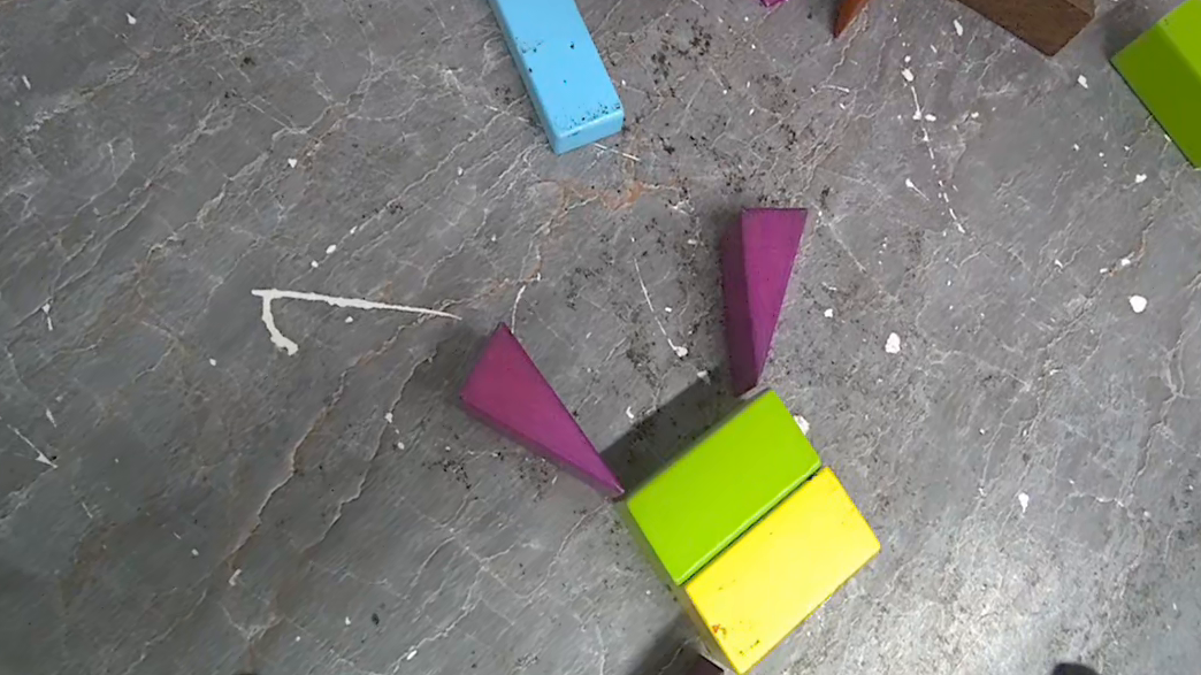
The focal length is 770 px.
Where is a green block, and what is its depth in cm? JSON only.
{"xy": [719, 482], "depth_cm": 23.9}
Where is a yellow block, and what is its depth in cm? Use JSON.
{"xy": [782, 568], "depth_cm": 23.6}
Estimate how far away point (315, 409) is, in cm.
25.4
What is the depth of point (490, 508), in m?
0.255
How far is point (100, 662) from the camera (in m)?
0.225
